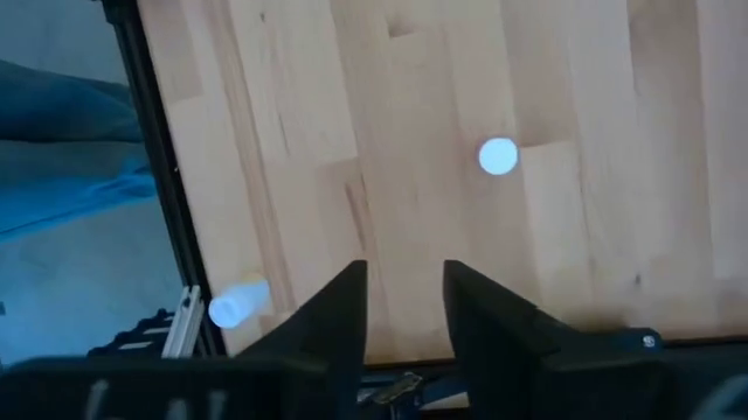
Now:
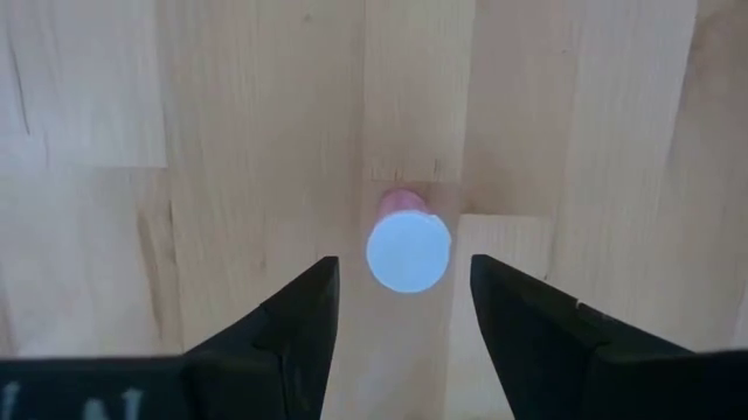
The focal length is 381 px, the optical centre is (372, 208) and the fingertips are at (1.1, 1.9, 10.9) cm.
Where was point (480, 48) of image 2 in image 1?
[512, 55]
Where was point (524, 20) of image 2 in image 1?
[532, 35]
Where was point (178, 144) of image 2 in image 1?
[362, 142]
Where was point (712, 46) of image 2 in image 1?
[641, 28]
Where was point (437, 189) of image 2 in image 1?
[505, 137]
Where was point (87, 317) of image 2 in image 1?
[324, 249]
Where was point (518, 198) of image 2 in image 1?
[552, 134]
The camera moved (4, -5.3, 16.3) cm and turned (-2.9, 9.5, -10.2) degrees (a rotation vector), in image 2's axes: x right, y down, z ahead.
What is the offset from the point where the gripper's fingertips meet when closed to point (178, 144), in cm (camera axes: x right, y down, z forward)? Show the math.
Same point in image 1: (362, 142)
Lens distortion: small
With the camera's turn undone = (362, 142) rotated by (2.9, -9.5, 10.2) degrees = (312, 114)
Disparity in x = 312 - 178 = 134 px
Pixels from centre = 312 - 372 = -60 px
Depth = (focal length * move right - pixels from centre * move ahead) / disparity = (381 * 4 - (-60) * 16.3) / 134 = (1524 - (-978)) / 134 = 2502 / 134 = 18.7 cm
Right of the camera = (x - centre x) * depth / focal length = (178 - 372) * 18.7 / 381 = -9.5 cm
Down from the camera = (y - centre y) * depth / focal length = (144 - 208) * 18.7 / 381 = -3.1 cm
Offset = (right, down, depth) - fingertips = (-9.5, -3.1, 18.7) - (1.1, 1.9, 10.9) = (-10.6, -5.0, 7.8) cm
Is that point where the fingertips would close? no
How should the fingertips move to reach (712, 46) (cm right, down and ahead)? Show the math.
Same point in image 1: (641, 28)
Lens distortion: small
With the camera's turn undone = (641, 28) rotated by (2.9, -9.5, 10.2) degrees = (586, 65)
Disparity in x = 586 - 712 = -126 px
Pixels from centre = 586 - 372 = 214 px
Depth = (focal length * move right - pixels from centre * move ahead) / disparity = (381 * 4 - 214 * 16.3) / (-126) = (1524 - 3488.2) / (-126) = -1964.2 / (-126) = 15.6 cm
Right of the camera: about 14.1 cm
Down from the camera: about -6.7 cm
Offset = (right, down, depth) - fingertips = (14.1, -6.7, 15.6) - (1.1, 1.9, 10.9) = (13.0, -8.6, 4.7) cm
Is that point where the fingertips would close? no
